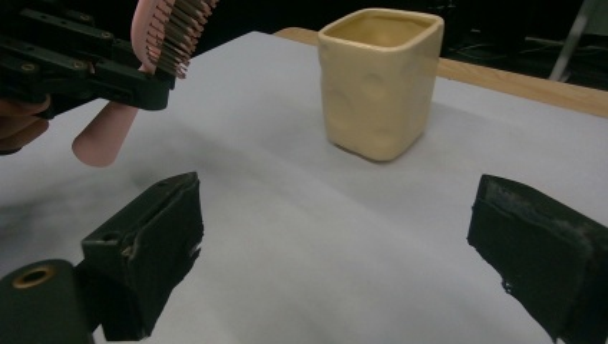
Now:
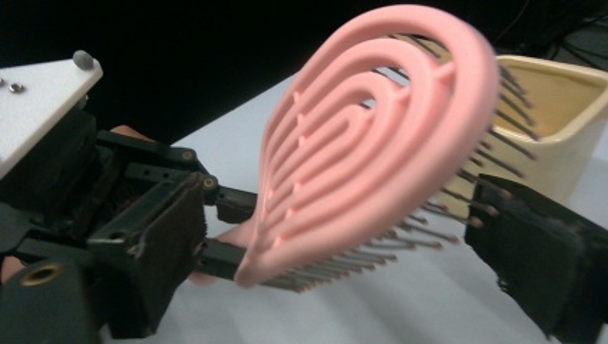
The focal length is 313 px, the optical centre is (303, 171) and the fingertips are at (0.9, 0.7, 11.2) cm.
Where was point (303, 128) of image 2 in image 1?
out of view
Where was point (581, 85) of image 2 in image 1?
[420, 26]
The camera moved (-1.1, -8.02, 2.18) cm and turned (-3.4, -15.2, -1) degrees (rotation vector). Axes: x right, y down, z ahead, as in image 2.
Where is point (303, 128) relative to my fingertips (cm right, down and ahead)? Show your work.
Same point in image 1: out of view, so can't triangulate
Depth by eye ≈ 8.9 cm
Right of the camera = (x - centre x) * depth / focal length = (303 - 303) * 8.9 / 313 = 0.0 cm
Down from the camera = (y - centre y) * depth / focal length = (128 - 171) * 8.9 / 313 = -1.2 cm
Offset = (right, down, depth) - fingertips = (0.0, -1.2, 8.9) - (0.9, 0.7, 11.2) = (-0.9, -1.9, -2.3) cm
Would closing now pinch that exact spot? no
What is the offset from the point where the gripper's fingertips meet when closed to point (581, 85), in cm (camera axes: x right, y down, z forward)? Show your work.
Same point in image 1: (420, 26)
Lens distortion: small
Without the rotation = (420, 26) rotated by (3.4, 15.2, 1) degrees = (538, -19)
Disparity in y = -19 - 85 = -104 px
Pixels from centre = -19 - 171 = -190 px
Depth = (focal length * move down - pixels from centre * move ahead) / disparity = (313 * (-8.02) - (-190) * 2.18) / (-104) = (-2510.26 - (-414.2)) / (-104) = -2096.06 / (-104) = 20.2 cm
Right of the camera ≈ 18.1 cm
Down from the camera ≈ -5.6 cm
Offset = (right, down, depth) - fingertips = (18.1, -5.6, 20.2) - (0.9, 0.7, 11.2) = (17.2, -6.3, 9.0) cm
Would closing now pinch that exact spot? no
